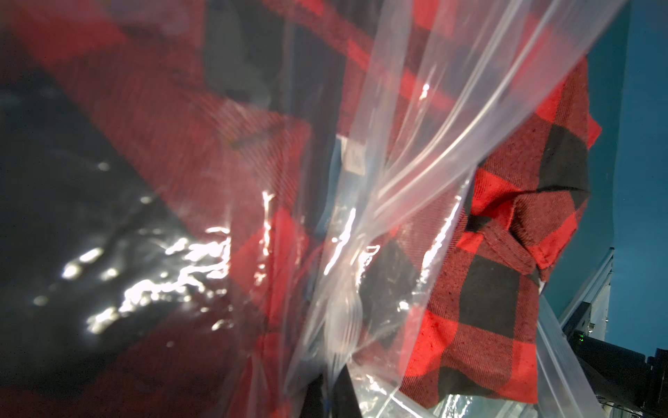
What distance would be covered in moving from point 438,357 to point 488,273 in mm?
57

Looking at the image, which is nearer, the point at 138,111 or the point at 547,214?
the point at 138,111

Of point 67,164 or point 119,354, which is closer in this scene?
point 67,164

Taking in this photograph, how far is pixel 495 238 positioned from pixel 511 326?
0.06 metres

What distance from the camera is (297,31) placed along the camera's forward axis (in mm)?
65

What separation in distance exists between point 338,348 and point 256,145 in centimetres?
7.8

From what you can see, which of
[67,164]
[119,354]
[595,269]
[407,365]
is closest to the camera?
[67,164]

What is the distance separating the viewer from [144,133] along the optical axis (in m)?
0.05

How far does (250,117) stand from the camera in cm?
6.4

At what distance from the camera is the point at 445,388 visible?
0.15 meters

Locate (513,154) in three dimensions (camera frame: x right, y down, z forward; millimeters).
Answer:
(111, -33, 142)

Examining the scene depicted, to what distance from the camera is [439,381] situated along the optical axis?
14.3 cm

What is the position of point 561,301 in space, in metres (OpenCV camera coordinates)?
(0.301, 0.109, 0.303)

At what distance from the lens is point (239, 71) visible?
60mm

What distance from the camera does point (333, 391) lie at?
7.2 cm

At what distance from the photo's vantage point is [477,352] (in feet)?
0.47

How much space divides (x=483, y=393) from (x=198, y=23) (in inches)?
8.85

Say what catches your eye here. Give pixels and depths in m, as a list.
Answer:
- red-and-black check shirt (506,290): 0.149 m
